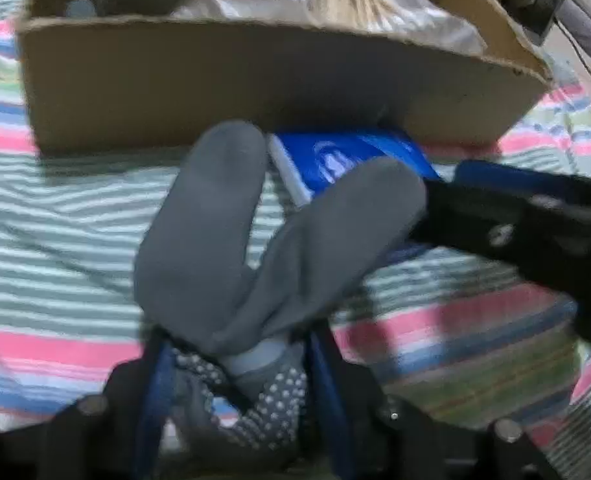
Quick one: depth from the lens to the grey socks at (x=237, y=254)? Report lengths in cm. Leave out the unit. 9.5
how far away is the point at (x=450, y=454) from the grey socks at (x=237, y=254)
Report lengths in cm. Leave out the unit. 6.7
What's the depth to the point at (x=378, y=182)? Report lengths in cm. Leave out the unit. 10.4
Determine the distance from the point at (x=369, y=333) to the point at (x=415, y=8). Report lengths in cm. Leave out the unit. 14.0
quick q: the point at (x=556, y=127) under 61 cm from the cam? Yes
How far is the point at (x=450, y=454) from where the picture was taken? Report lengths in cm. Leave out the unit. 7.0
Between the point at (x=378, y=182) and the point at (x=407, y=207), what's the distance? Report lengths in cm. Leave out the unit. 1.1
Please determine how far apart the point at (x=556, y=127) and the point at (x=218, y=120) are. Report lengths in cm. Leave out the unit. 30.5
